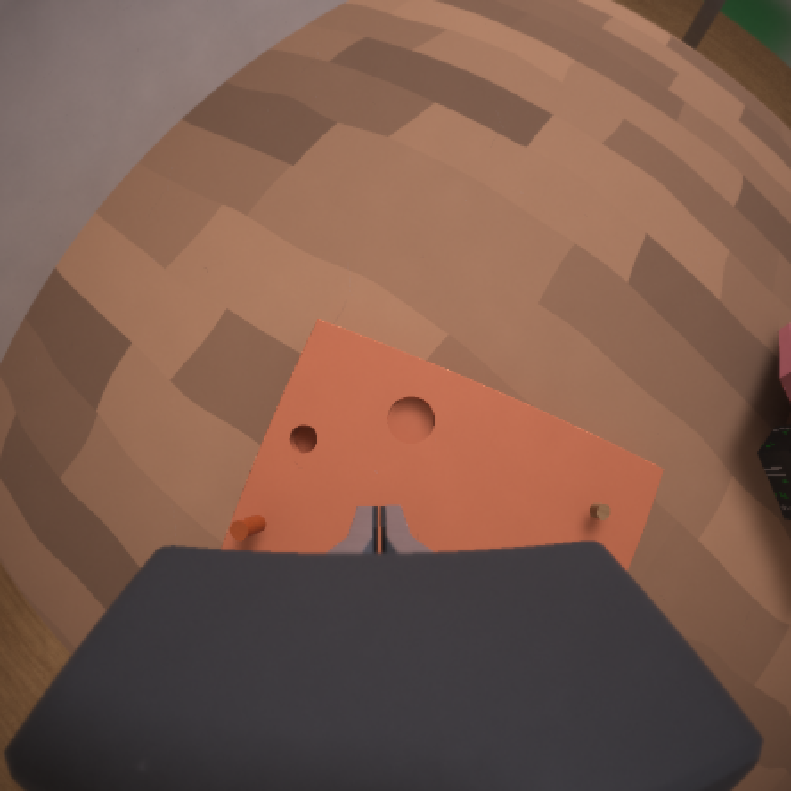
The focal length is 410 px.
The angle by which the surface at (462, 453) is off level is 0°.
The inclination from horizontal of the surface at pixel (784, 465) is 89°.
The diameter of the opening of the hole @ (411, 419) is 2.3cm.
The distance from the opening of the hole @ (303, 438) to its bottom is 1.0cm.
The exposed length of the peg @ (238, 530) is 2.5cm.
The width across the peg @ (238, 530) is 0.9cm.
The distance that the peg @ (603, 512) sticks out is 0.9cm.
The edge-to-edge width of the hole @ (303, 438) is 1.4cm.
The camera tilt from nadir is 10°.
